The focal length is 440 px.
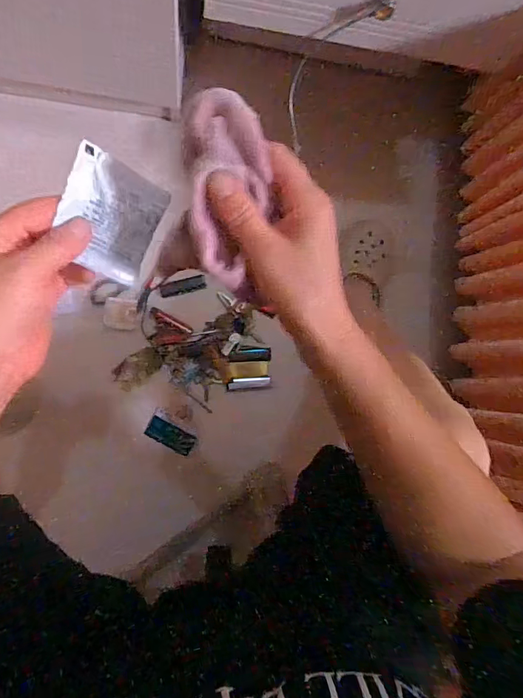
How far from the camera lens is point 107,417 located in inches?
29.66

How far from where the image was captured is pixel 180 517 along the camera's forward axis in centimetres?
75.7

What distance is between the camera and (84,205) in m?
0.290

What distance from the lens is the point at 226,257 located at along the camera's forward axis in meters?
0.280

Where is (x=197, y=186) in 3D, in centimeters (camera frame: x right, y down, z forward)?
(-3.8, -9.7, 26.4)

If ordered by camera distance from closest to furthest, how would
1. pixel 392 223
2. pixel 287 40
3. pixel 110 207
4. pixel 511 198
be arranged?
pixel 110 207, pixel 287 40, pixel 511 198, pixel 392 223

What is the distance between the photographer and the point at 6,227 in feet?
0.869

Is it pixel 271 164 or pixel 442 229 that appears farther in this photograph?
pixel 442 229

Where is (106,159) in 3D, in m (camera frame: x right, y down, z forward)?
(-0.101, -0.123, 0.287)

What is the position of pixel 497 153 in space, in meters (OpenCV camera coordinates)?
(0.387, -0.320, 0.724)

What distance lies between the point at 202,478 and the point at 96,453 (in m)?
0.185

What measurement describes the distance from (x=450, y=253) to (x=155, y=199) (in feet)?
2.111

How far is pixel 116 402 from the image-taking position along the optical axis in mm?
758

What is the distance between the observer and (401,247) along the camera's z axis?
0.819m

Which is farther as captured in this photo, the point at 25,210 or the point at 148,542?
the point at 148,542

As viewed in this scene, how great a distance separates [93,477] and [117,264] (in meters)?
0.542

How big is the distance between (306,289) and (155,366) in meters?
0.561

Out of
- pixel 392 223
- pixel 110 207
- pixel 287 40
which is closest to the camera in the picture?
pixel 110 207

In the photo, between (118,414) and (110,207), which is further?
(118,414)

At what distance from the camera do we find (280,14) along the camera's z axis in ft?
1.917

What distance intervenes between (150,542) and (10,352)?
1.921 ft

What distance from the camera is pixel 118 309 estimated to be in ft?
2.463
